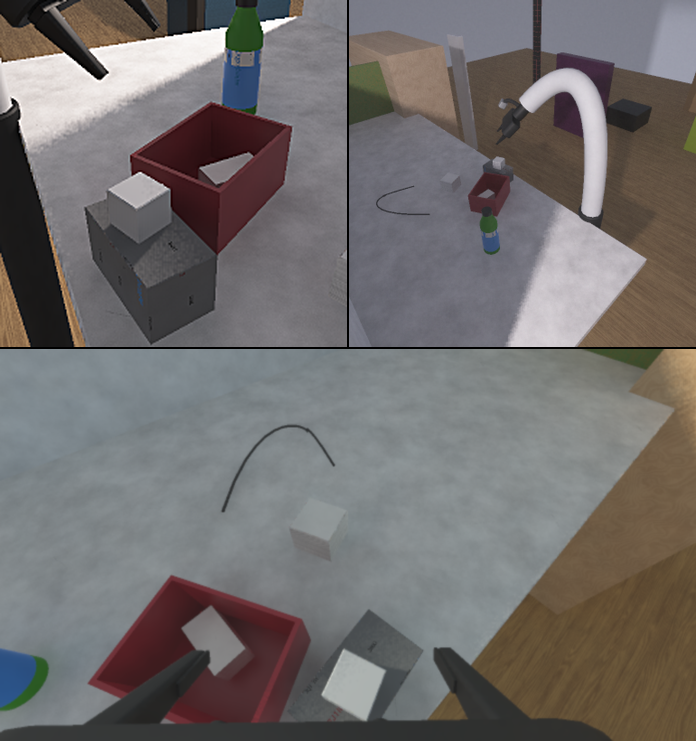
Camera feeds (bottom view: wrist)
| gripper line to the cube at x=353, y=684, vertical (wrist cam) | Down by 7.4 cm |
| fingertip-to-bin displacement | Left by 13.5 cm / down by 14.1 cm / forward by 16.0 cm |
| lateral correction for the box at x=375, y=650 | Right by 3.8 cm |
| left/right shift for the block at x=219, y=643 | Left by 12.2 cm |
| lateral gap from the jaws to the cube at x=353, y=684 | Right by 1.6 cm |
